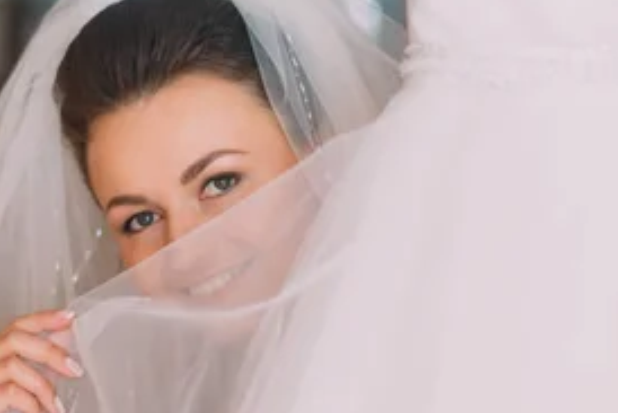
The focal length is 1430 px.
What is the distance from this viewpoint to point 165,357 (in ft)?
2.94

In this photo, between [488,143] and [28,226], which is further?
[28,226]

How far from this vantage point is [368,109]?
1.14 metres

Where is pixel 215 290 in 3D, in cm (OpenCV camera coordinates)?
(-6, 5, 89)

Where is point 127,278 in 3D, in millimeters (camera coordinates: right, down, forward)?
(-118, 47, 926)

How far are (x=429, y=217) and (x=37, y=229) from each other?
591 mm

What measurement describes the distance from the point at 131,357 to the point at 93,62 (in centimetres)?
35

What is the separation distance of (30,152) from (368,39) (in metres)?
0.31

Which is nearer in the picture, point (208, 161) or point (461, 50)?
point (461, 50)

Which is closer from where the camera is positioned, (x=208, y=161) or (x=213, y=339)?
(x=213, y=339)

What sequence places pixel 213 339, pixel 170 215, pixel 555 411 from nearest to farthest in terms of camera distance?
pixel 555 411, pixel 213 339, pixel 170 215

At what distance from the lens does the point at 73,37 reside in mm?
1237

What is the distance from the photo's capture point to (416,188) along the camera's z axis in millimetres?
739

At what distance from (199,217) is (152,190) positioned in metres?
0.04

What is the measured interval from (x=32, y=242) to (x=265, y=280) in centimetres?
43

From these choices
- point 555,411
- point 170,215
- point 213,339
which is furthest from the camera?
point 170,215

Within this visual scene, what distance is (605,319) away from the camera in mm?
701

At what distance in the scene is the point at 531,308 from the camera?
0.70 metres

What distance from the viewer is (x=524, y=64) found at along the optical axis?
0.72 meters

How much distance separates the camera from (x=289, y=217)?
2.85ft

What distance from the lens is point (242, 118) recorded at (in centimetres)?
115

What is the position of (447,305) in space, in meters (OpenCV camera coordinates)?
(0.07, 0.05, 0.71)

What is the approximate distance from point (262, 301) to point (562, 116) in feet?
0.72
